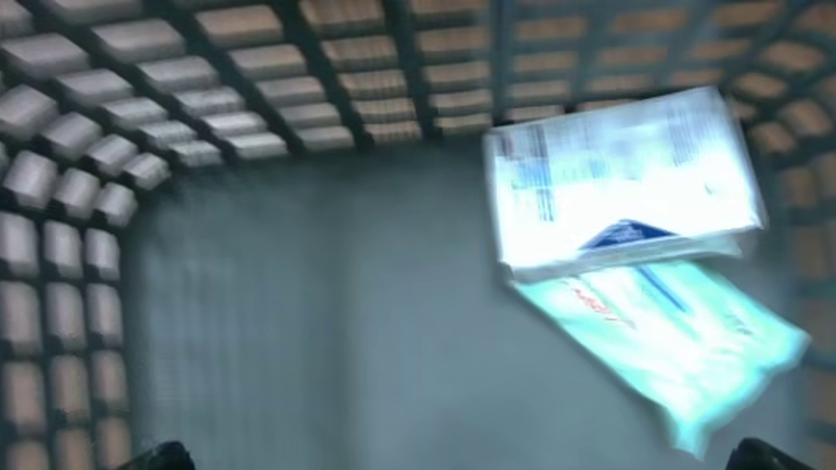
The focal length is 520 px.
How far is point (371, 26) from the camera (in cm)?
18.2
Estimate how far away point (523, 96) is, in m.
0.239
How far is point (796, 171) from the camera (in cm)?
23.7
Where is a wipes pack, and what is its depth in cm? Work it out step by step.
Pixel: (695, 344)
Opposite edges: (612, 367), (707, 271)
Apparent span = sqrt((707 - 612)**2 + (367 - 271)**2) = 135 px
True span ~ 6.8 cm
Depth = focal length * true span / apparent span = 520 * 6.8 / 135 = 26.2 cm
